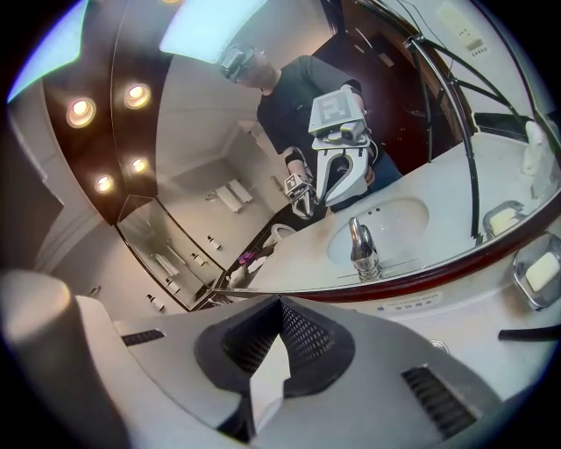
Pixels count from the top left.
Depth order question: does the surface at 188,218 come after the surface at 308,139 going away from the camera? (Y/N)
Y
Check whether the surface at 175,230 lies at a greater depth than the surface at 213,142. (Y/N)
N
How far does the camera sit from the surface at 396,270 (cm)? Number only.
22.5
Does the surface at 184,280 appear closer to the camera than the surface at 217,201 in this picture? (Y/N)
Y
